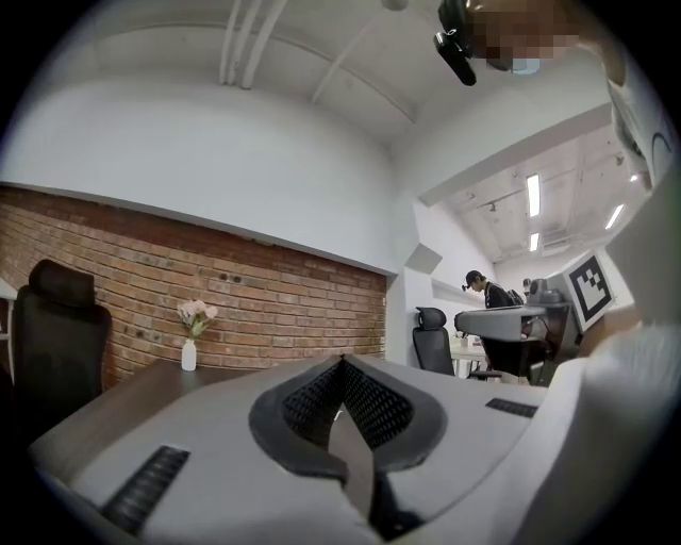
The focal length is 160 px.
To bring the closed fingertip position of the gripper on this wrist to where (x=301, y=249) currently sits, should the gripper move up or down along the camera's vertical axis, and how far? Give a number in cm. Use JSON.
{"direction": "up", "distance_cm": 18.6}

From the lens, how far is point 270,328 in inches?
31.10

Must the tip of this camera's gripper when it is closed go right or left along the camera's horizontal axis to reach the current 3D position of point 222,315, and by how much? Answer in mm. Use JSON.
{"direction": "left", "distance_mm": 593}

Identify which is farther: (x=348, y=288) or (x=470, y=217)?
(x=470, y=217)

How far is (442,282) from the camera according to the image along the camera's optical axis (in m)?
1.615

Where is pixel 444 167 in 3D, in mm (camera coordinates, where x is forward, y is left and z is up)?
(1133, -916, 934)

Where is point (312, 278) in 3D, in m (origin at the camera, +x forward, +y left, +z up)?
(0.992, 0.180, -0.036)

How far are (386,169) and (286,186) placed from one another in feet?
4.244

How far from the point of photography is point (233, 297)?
72.6 centimetres

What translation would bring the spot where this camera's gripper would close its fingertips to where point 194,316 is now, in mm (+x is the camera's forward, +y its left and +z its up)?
(416, 628, -133)

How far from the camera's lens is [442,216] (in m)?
2.220

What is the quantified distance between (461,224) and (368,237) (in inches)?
120.88

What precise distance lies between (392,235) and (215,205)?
49.51 inches

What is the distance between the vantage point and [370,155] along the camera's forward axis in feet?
4.943

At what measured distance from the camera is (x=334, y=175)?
112.2cm

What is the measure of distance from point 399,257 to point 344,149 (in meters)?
1.115

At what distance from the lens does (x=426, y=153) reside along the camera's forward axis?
1.312 m

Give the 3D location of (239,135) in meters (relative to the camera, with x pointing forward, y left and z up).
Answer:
(0.765, 0.670, 0.909)

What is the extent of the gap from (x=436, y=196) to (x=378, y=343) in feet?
4.655

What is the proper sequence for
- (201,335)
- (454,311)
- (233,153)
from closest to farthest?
(201,335) < (233,153) < (454,311)

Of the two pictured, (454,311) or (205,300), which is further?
(454,311)

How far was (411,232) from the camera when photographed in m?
1.201

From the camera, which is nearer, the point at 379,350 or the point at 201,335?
the point at 201,335

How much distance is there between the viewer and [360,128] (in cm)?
160.4

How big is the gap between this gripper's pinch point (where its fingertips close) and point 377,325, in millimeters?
1163

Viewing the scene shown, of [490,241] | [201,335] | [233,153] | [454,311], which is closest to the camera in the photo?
[201,335]

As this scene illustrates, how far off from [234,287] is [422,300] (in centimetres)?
133.2
